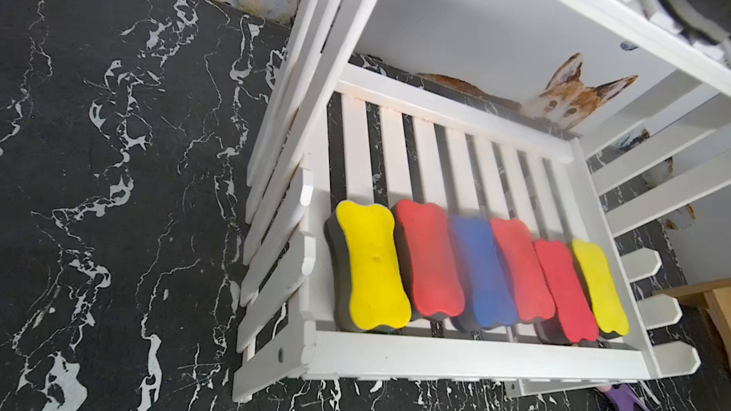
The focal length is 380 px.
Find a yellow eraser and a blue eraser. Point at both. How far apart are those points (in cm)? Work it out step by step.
Yellow eraser: at (610, 315), depth ≈ 27.8 cm
Blue eraser: at (490, 310), depth ≈ 22.8 cm
Offset in the image plane ≈ 10.9 cm
Depth offset = 27.8 − 22.8 = 5.0 cm
Distance = √(offset in the image plane² + depth offset²) = √(10.9² + 5.0²) = 12.0 cm
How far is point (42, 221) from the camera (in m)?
0.286
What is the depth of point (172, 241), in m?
0.320
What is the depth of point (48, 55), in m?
0.337
